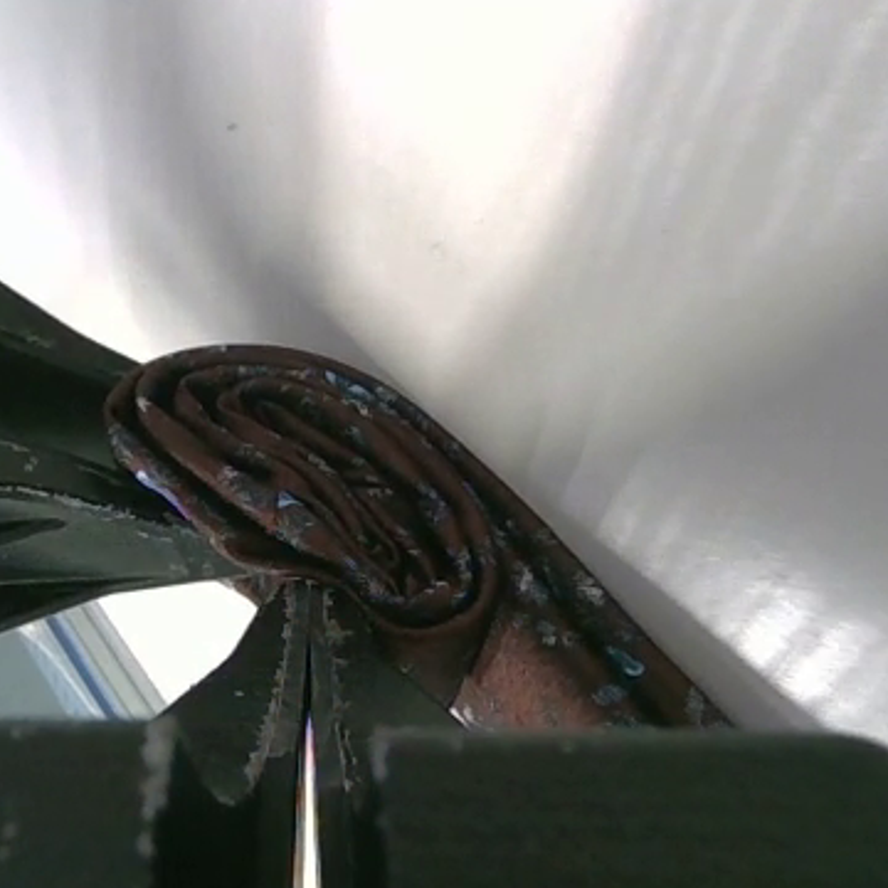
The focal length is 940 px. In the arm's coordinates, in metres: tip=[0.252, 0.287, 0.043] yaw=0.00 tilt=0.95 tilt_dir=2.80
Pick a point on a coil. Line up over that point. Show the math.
Coil: at (319, 479)
Going straight down, the gripper lands at: (470, 494)
Offset right in the picture ≈ -0.004 m
Offset up in the picture ≈ 0.015 m
Picture right, in the arm's axes = (cos(yaw), sin(yaw)) = (cos(0.00), sin(0.00)) = (1.000, 0.000)
Picture up, in the arm's axes = (-sin(yaw), cos(yaw)) = (0.000, 1.000)
Move = offset right * picture right + offset up * picture up = -0.004 * (1.000, 0.000) + 0.015 * (0.000, 1.000) = (-0.004, 0.015) m
Target = tip + move = (0.252, 0.287) + (-0.004, 0.015) = (0.248, 0.302) m
Distance to move = sqrt((-0.004)^2 + 0.015^2) = 0.016 m
Lined up to begin with (within 0.02 m)? 0.016 < 0.02, so yes
